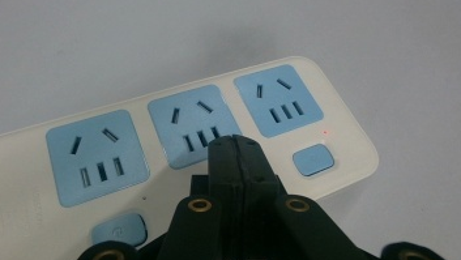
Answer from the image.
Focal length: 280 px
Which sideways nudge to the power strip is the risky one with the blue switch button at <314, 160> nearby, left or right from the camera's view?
right
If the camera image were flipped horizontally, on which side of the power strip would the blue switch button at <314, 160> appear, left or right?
left
